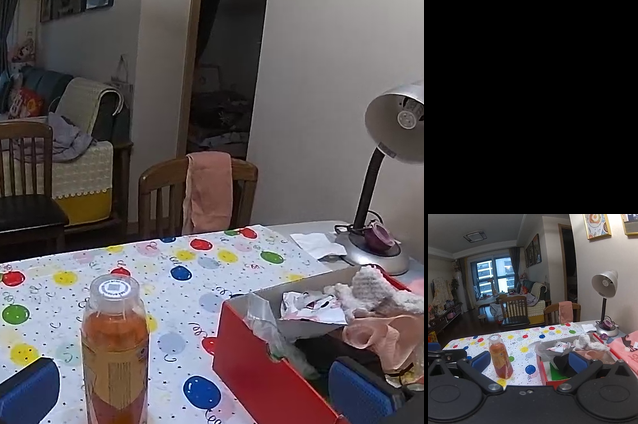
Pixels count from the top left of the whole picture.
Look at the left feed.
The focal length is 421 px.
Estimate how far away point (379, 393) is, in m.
0.098
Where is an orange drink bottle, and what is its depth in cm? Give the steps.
Pixel: (116, 364)
Edges: (81, 358), (148, 358)
Size in the image = 148 - 81 = 67 px
Physical size ~ 6.2 cm
Depth = focal length * physical size / size in the image = 421 * 6.2 / 67 = 39.0 cm
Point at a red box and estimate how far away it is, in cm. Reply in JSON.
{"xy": [275, 387], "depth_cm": 42.5}
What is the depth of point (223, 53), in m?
3.880
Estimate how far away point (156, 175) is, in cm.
123.0
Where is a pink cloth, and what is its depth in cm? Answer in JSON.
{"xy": [379, 339], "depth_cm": 47.2}
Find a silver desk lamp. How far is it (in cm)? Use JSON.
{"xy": [415, 136], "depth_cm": 62.7}
